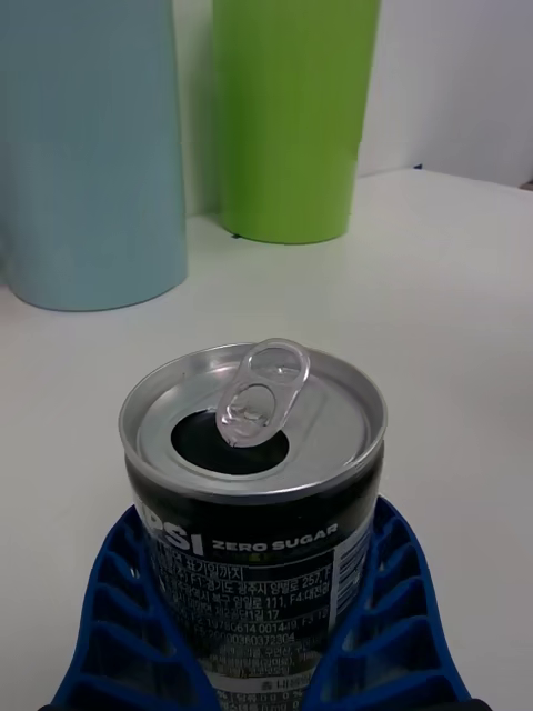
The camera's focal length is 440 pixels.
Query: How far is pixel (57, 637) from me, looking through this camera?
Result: 148 mm
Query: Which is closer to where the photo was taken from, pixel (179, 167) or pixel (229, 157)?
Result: pixel (179, 167)
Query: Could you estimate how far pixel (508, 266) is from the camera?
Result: 426 mm
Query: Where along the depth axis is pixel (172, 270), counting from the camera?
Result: 362 mm
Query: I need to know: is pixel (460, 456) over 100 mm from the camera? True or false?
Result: true
